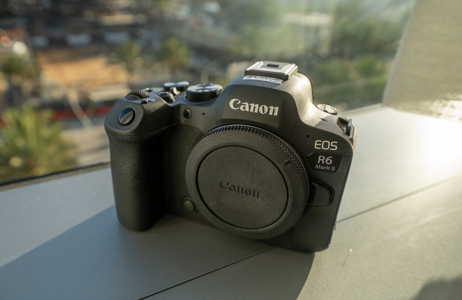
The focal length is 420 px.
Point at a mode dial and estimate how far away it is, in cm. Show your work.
Position in the image: (203, 92)
Edges: (186, 95), (222, 88)
Size in the image = √((222 - 186)² + (95 - 88)²) = 37 px
True size ≈ 2.1 cm
Distance = focal length × true size / size in the image = 420 × 2.1 / 37 = 23.8 cm
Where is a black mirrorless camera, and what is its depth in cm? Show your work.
Position in the image: (234, 156)
Edges: (110, 145), (348, 167)
Size in the image = √((348 - 110)² + (167 - 145)²) = 239 px
True size ≈ 13.3 cm
Distance = focal length × true size / size in the image = 420 × 13.3 / 239 = 23.4 cm
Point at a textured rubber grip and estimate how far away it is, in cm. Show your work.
Position in the image: (137, 179)
Edges: (132, 136), (143, 231)
Size in the image = √((143 - 132)² + (231 - 136)²) = 96 px
True size ≈ 5.7 cm
Distance = focal length × true size / size in the image = 420 × 5.7 / 96 = 24.9 cm
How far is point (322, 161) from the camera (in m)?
0.22
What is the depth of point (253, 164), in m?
0.22
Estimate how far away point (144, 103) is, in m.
0.23
